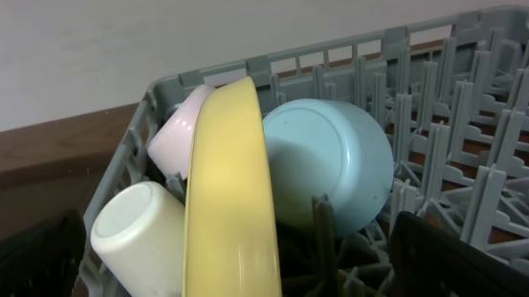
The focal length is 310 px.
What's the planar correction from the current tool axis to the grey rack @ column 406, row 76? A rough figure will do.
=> 22 cm right, 4 cm down
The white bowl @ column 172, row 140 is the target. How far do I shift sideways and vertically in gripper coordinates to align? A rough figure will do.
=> 6 cm left, 7 cm down
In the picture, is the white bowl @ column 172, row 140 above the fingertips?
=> yes
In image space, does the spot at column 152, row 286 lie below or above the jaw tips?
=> below
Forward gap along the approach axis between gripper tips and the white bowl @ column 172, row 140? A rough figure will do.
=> 20 cm
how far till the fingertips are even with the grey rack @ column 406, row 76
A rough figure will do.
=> 32 cm
